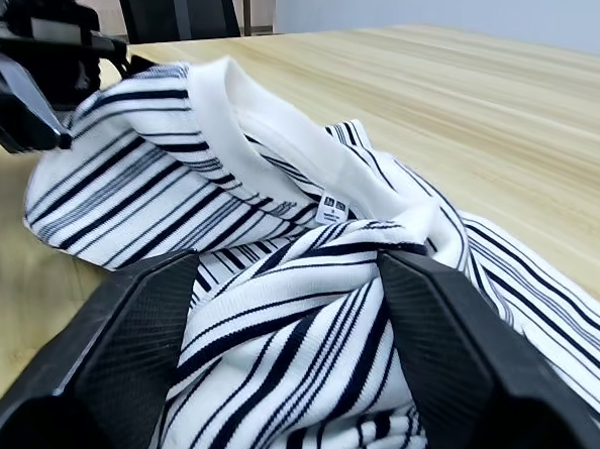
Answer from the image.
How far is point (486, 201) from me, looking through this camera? ~19.9 cm.
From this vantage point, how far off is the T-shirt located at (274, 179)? ~13.5 cm.
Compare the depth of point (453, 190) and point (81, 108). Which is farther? Point (453, 190).
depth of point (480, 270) ~14.3 cm.
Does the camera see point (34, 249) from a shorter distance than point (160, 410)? No.
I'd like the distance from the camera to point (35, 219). ~13.9 cm.
